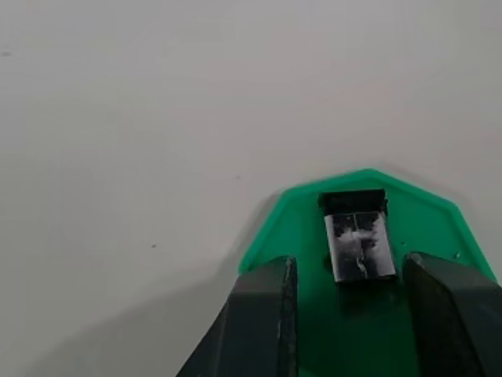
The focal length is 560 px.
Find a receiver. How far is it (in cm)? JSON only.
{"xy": [359, 239], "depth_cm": 10.7}
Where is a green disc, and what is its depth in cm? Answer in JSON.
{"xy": [364, 359], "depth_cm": 9.9}
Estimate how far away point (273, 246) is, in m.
0.110
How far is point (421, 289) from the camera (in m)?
0.088
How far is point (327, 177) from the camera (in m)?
0.123
